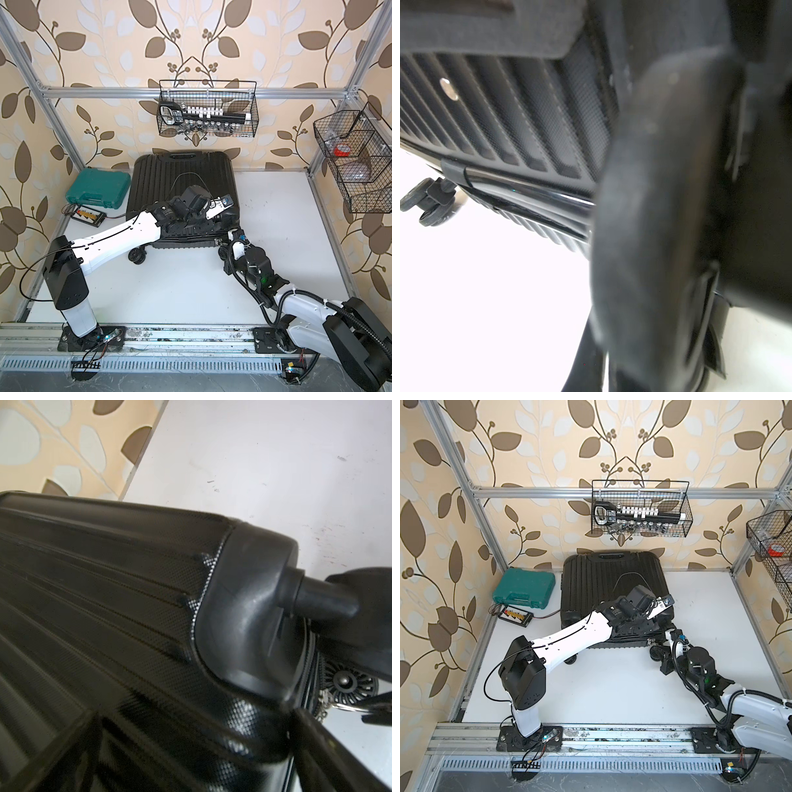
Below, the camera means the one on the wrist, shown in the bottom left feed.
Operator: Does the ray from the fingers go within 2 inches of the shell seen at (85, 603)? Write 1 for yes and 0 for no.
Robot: 0
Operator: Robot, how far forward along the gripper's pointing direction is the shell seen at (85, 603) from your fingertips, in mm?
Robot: That'd be 47 millimetres.
